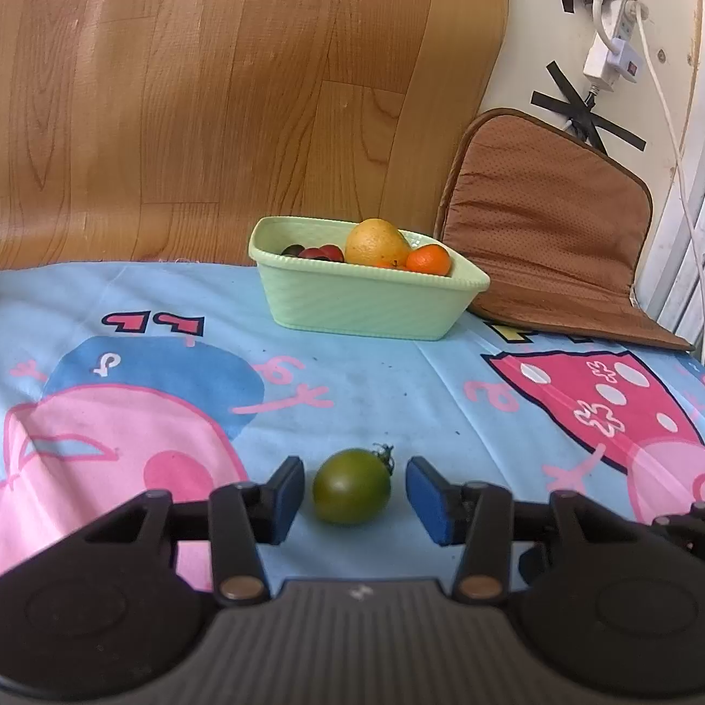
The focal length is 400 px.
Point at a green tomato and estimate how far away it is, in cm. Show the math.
Pixel: (351, 486)
Edge pixels: (311, 491), (390, 482)
Apparent size = √((390 - 311)² + (491 - 482)²) = 80 px
Physical size ≈ 2.8 cm
Depth = focal length · physical size / apparent size = 400 · 2.8 / 80 = 14.0 cm
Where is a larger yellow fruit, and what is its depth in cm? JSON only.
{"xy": [376, 247], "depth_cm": 33.3}
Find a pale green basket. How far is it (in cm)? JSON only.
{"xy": [351, 309], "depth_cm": 26.1}
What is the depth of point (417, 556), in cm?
14.2
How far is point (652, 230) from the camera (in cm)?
51.5
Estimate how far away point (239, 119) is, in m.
0.33
